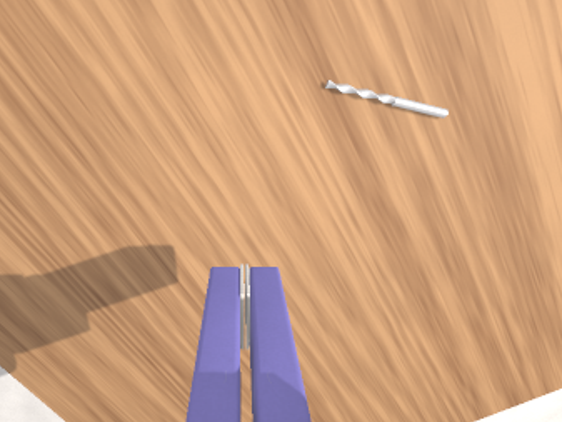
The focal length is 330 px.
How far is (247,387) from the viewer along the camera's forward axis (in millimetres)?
183

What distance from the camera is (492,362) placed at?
20.0 cm

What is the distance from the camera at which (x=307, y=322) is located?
6.86 inches

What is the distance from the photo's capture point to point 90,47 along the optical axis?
0.397 ft

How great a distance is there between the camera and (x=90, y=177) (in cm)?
13.4

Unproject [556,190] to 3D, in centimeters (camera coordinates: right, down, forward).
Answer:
(11.7, -0.7, 17.0)

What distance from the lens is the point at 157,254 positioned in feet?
0.492

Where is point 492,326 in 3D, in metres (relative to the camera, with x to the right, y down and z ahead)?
(0.108, 0.062, 0.191)

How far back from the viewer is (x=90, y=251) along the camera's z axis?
14.4 centimetres

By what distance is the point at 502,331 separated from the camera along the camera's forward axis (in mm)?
193

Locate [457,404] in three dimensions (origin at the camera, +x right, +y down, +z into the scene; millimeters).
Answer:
(101, 116, 207)

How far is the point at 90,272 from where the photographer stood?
14.7cm
